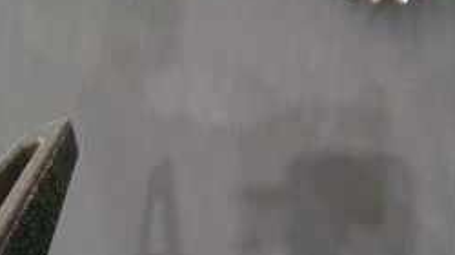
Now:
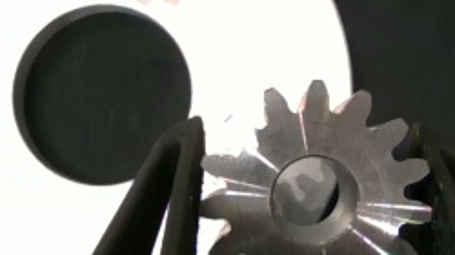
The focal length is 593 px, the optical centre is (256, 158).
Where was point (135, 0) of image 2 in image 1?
out of view
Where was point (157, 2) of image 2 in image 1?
out of view
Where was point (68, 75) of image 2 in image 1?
out of view
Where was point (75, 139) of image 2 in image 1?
out of view
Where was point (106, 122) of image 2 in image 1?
out of view
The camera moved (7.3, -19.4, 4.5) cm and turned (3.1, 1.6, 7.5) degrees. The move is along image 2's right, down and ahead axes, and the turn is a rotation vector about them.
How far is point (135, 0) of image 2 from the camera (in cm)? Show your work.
Match in image 1: out of view, so can't triangulate
Depth ≈ 16.8 cm
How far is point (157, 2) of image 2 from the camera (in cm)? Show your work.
Match in image 1: out of view, so can't triangulate
Depth ≈ 16.7 cm
